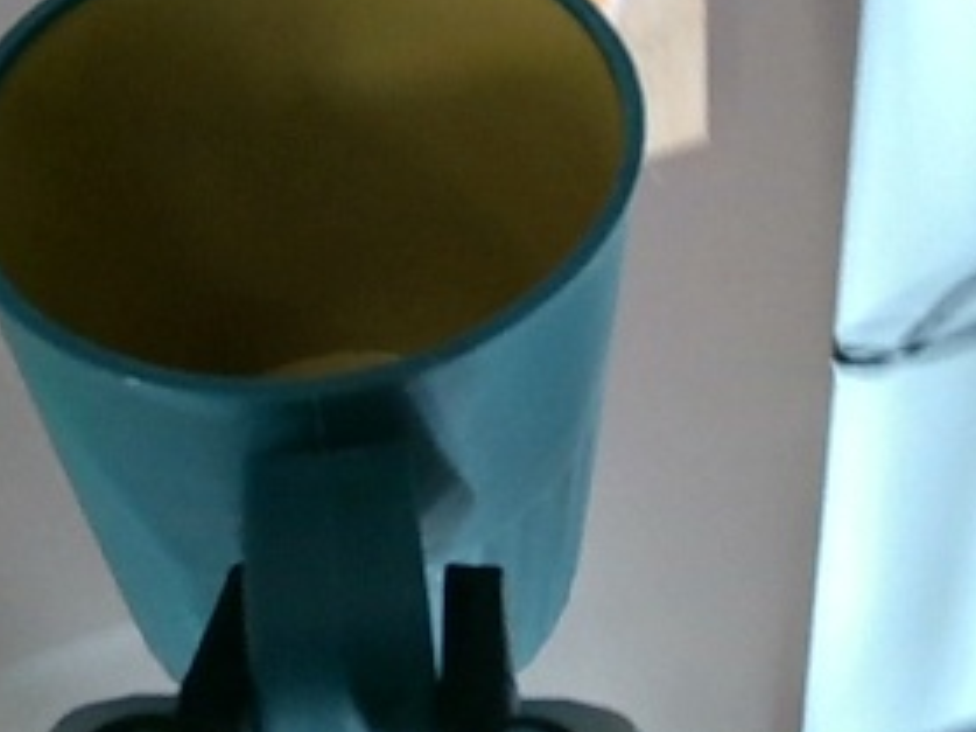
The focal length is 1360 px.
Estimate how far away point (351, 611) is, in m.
0.12
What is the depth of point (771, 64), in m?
0.65
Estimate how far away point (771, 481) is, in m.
0.94
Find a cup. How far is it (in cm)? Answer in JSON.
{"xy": [292, 176], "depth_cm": 20.0}
